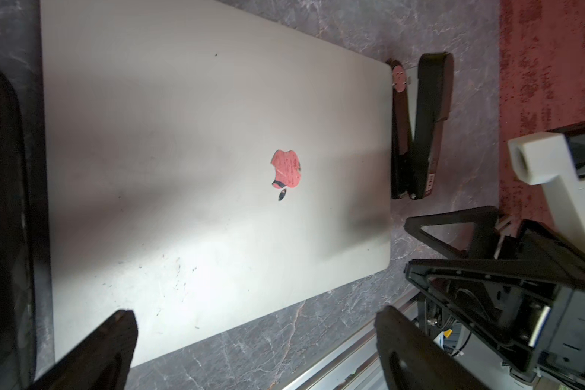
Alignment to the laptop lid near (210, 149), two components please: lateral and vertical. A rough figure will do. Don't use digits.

Three centimetres to the left; three centimetres up

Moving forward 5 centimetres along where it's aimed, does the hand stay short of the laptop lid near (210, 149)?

Yes

